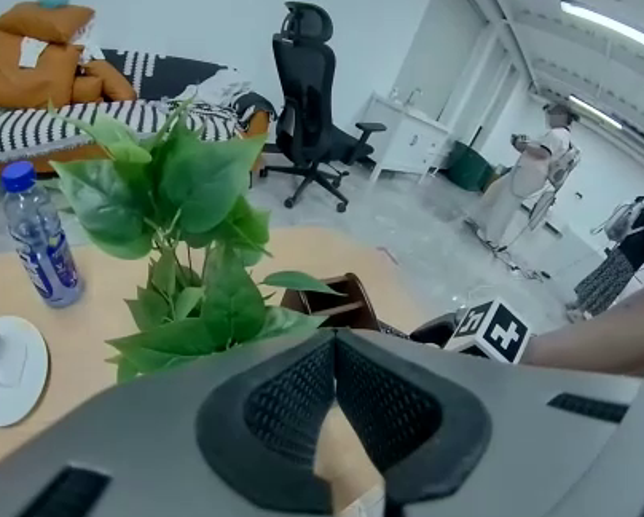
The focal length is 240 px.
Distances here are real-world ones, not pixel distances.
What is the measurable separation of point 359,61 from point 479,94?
2.79 metres

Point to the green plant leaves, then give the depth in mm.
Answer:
[180, 177], 148 mm

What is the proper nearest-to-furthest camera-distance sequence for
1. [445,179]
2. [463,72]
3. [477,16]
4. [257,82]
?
[257,82] → [477,16] → [463,72] → [445,179]

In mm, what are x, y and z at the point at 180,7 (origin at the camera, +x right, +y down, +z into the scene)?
(-891, -1458, 853)

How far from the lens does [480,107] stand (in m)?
3.25

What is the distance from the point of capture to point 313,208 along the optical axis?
1.56m

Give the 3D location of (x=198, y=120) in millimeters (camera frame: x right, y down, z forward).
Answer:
(-656, -693, 1048)

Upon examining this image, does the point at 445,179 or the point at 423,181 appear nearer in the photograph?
the point at 423,181

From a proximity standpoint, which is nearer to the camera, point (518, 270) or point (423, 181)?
point (518, 270)

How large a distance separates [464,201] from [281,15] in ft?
10.08

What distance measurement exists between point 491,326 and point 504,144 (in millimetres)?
6336

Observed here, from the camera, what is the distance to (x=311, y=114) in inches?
43.73

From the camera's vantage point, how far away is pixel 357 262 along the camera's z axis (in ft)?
1.89

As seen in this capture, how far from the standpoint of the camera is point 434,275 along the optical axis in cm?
147.1

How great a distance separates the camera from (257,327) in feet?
0.67

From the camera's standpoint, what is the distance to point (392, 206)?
2.01 m

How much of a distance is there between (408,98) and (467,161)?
1.80 meters

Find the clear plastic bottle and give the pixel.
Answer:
[39, 249]

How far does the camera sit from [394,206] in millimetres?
2022
